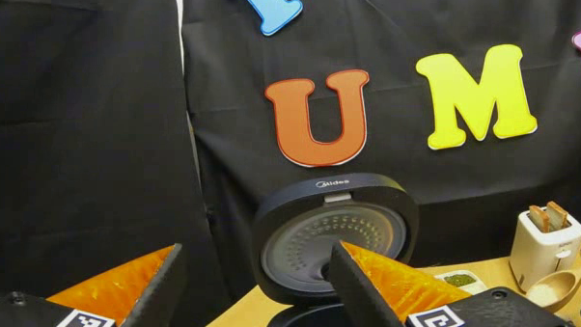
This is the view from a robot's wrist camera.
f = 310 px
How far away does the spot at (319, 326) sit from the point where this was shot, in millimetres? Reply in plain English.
Relative to the camera, the spot at (319, 326) sits at a depth of 418 millimetres.
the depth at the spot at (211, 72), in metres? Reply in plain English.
The depth of the spot at (211, 72) is 0.949 metres.
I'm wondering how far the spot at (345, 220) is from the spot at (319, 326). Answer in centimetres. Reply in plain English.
distance from the spot at (319, 326) to the spot at (345, 220) is roughly 21.6 centimetres
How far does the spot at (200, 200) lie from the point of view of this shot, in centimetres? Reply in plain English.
From the viewpoint of this photo, the spot at (200, 200) is 100.1 centimetres away.
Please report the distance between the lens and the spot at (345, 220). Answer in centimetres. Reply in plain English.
The camera is separated from the spot at (345, 220) by 37.2 centimetres.
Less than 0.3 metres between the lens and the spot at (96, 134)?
nope
